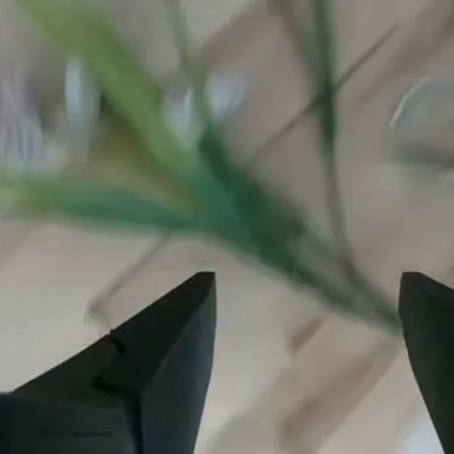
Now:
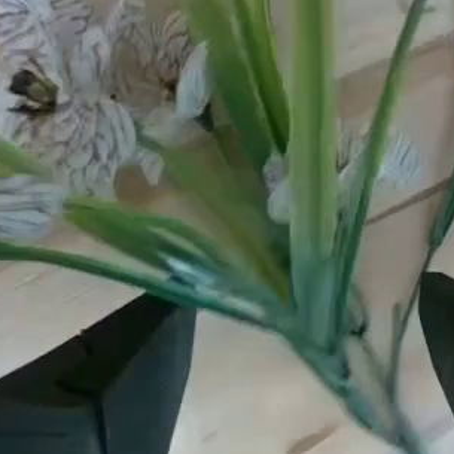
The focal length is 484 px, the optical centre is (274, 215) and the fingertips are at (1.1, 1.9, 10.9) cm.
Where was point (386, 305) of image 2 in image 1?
[318, 206]
